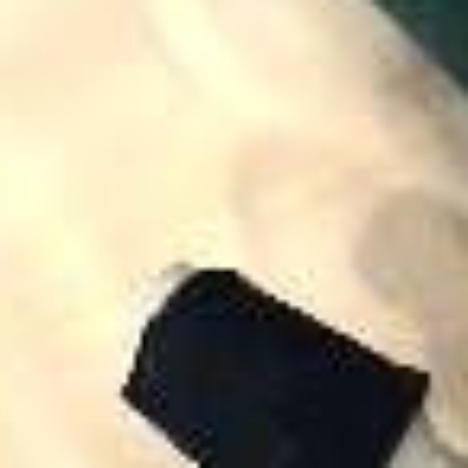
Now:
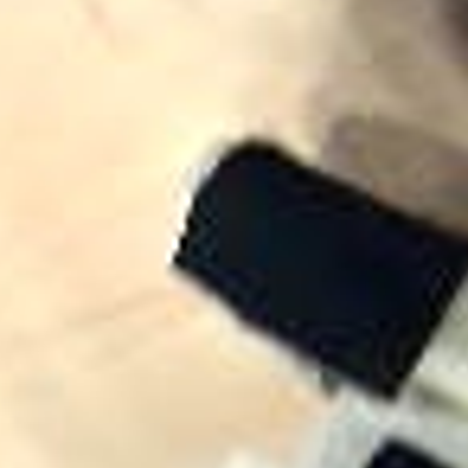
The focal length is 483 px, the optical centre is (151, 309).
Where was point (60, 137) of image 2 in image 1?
[138, 179]
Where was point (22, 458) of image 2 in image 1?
[60, 461]
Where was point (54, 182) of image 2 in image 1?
[128, 215]
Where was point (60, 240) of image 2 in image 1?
[128, 264]
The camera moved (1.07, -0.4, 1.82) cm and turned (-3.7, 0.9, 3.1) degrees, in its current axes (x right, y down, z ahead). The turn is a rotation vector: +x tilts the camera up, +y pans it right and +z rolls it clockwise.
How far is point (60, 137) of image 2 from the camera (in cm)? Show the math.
Match in image 1: (138, 179)
Lens distortion: too large to triangulate
Estimated depth ≈ 8.7 cm
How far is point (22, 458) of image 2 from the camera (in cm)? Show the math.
Match in image 1: (60, 461)
Lens distortion: too large to triangulate
Estimated depth ≈ 16.2 cm
